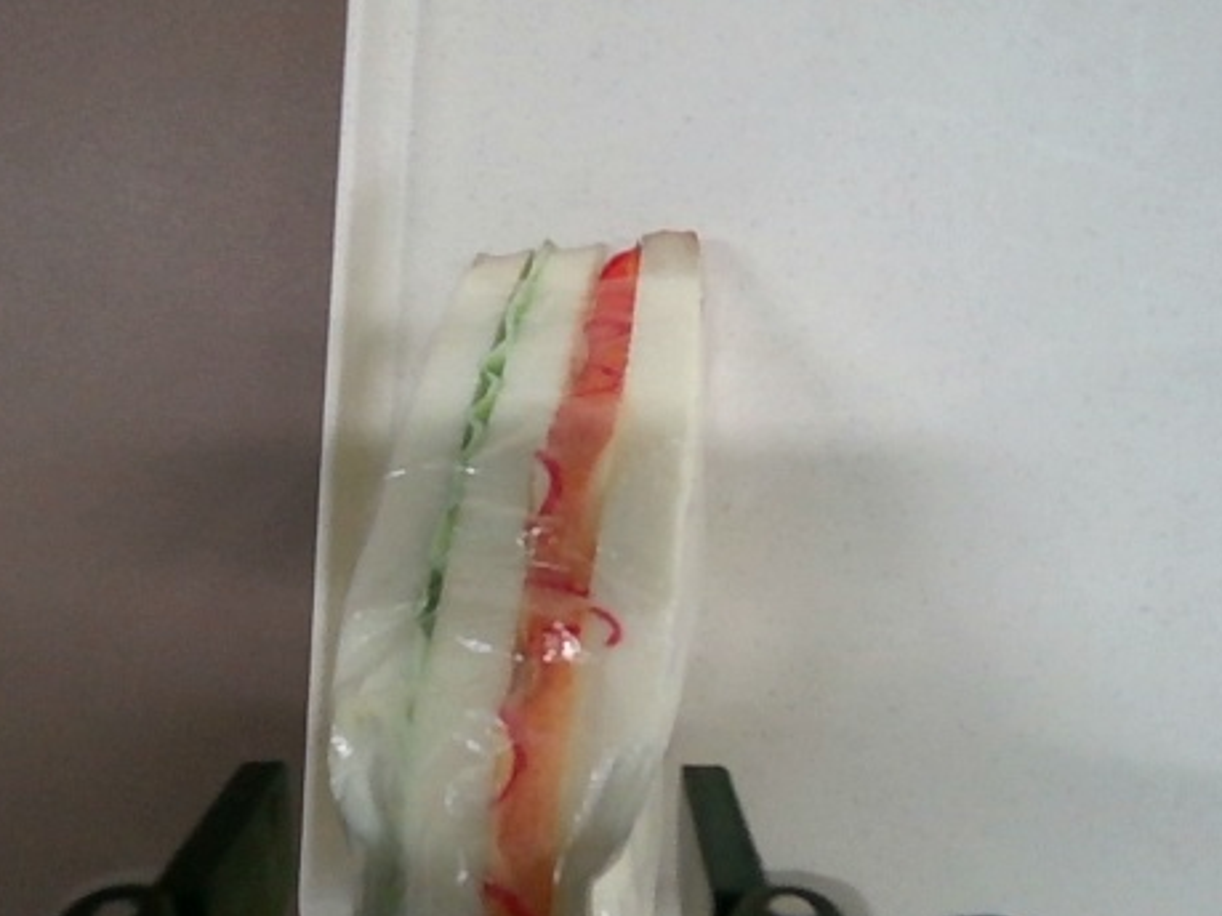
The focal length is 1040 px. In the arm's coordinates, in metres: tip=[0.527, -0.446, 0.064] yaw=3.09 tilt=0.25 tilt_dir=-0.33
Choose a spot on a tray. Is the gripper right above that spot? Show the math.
Tray: at (1023, 115)
Spot straight below the gripper: (489, 805)
Error right in the image: about 0.086 m
Error up in the image: about 0.114 m
Image right, in the arm's axes = (cos(yaw), sin(yaw)) = (cos(3.09), sin(3.09)) = (-0.999, 0.052)
Image up, in the arm's axes = (-sin(yaw), cos(yaw)) = (-0.052, -0.999)
Move = error right * image right + error up * image up = 0.086 * (-0.999, 0.052) + 0.114 * (-0.052, -0.999) = (-0.092, -0.109) m
Goal = tip + move = (0.527, -0.446) + (-0.092, -0.109) = (0.435, -0.555) m
Length of the move = sqrt((-0.092)^2 + (-0.109)^2) = 0.143 m
Lined up (within 0.02 m)? 0.143 >= 0.02, so no
